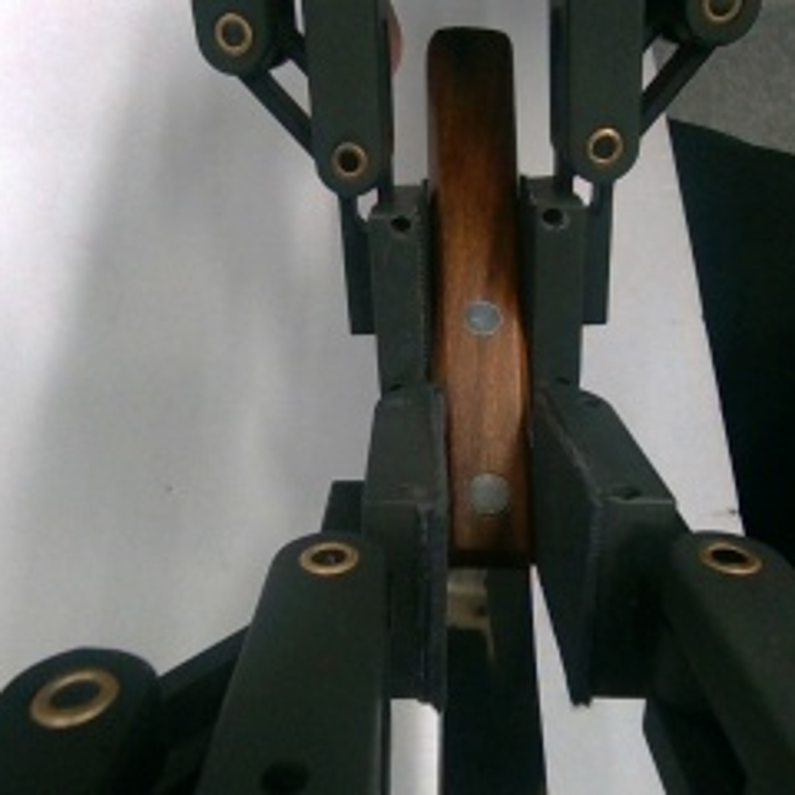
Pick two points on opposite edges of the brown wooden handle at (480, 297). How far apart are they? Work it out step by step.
Real span ~ 1.1 cm
Edges: (440, 299), (519, 297)
Span in pixels = sqrt((519 - 440)**2 + (299 - 297)**2) = 79 px
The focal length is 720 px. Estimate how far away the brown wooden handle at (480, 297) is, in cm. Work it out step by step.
Depth = focal length * real span / span in pixels = 720 * 1.1 / 79 = 10.0 cm
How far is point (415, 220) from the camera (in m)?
0.090
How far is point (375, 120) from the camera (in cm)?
8.5
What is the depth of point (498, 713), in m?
0.080
